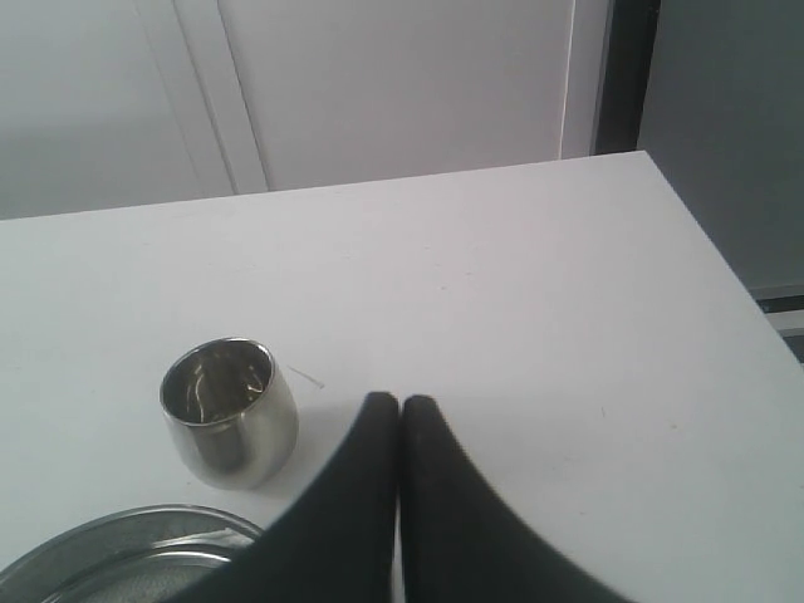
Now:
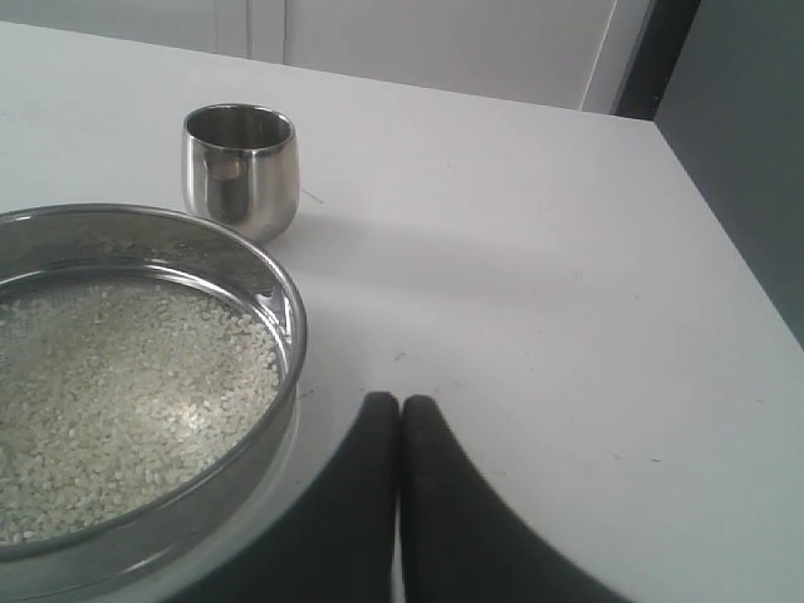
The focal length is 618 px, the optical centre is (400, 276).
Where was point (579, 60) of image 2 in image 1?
[550, 68]
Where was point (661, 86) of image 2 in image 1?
[641, 76]
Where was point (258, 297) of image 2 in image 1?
hidden
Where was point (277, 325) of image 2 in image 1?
out of view
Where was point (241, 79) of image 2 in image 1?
[214, 230]
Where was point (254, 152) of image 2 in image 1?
[241, 414]
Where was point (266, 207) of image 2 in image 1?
[266, 452]
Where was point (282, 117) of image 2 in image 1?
[260, 347]
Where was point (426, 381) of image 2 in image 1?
out of view
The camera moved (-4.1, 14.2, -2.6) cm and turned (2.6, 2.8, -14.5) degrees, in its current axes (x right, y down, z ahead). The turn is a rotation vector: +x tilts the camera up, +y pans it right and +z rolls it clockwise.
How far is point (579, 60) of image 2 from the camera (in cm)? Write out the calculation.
Match in image 1: (550, 68)
Lens distortion: small
Corrected for the turn = (550, 68) rotated by (-2.6, -2.8, 14.5) degrees = (559, 140)
Shift in y = 140 - 60 = 80 px
Pixels from centre = 140 - 276 = -136 px
Depth = (focal length * move down - pixels from centre * move ahead) / shift = (618 * 14.2 - (-136) * (-2.6)) / 80 = (8775.6 - 353.6) / 80 = 8422 / 80 = 105.3 cm
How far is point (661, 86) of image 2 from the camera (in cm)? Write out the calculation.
Match in image 1: (641, 76)
Lens distortion: small
Corrected for the turn = (641, 76) rotated by (-2.6, -2.8, 14.5) degrees = (642, 170)
Shift in y = 170 - 86 = 84 px
Pixels from centre = 170 - 276 = -106 px
Depth = (focal length * move down - pixels from centre * move ahead) / shift = (618 * 14.2 - (-106) * (-2.6)) / 84 = (8775.6 - 275.6) / 84 = 8500 / 84 = 101.2 cm
